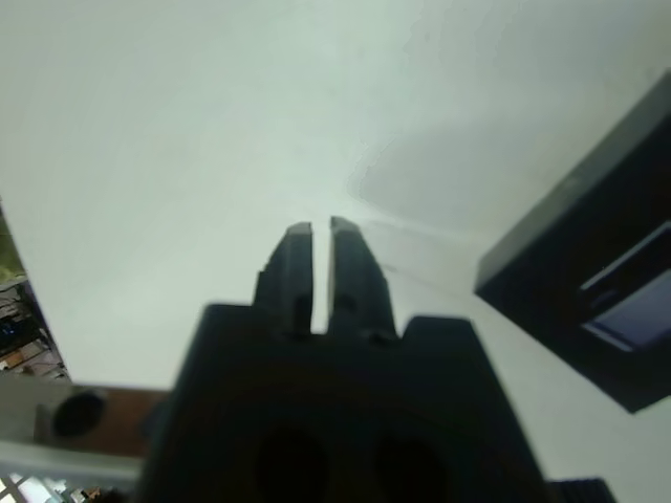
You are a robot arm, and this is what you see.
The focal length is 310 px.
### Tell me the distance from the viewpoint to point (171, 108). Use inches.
6.7 in

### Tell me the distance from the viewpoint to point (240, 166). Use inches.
6.3 in

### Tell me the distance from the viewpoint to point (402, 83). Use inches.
4.2 in

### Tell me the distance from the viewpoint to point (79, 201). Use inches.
10.5 in

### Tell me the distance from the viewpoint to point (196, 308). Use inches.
9.1 in

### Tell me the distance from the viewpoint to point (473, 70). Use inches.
3.8 in

